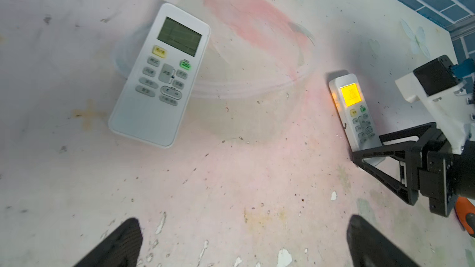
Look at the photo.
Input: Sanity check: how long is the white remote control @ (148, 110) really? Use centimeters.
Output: 13.0 cm
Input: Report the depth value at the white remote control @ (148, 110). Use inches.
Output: 7.3 in
